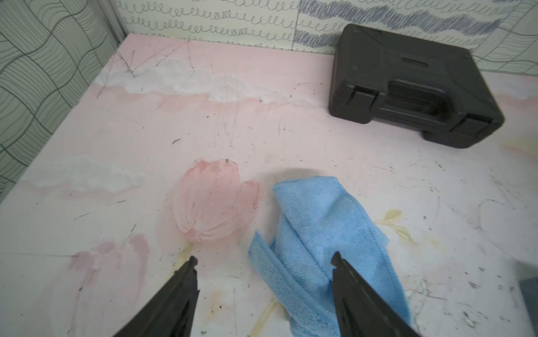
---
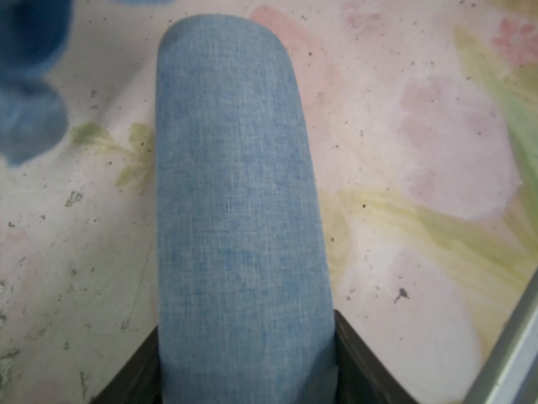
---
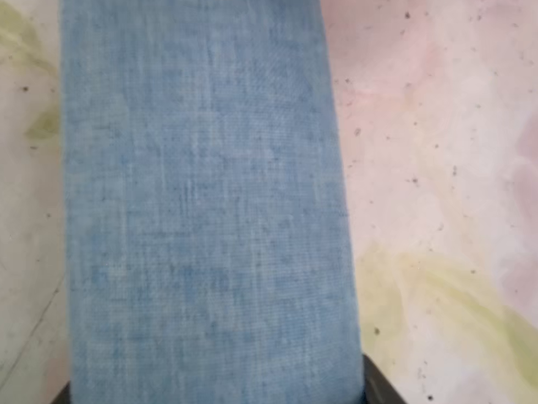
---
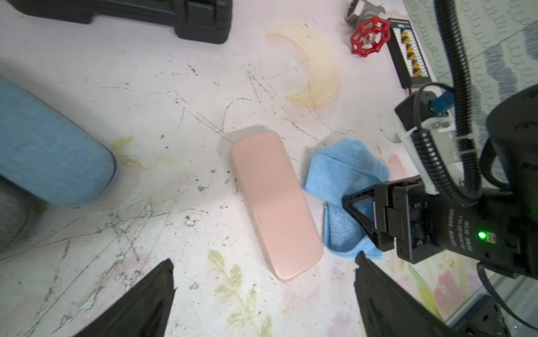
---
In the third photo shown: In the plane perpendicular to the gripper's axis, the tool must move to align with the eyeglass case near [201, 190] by 0.5cm to the left and 5.2cm up.
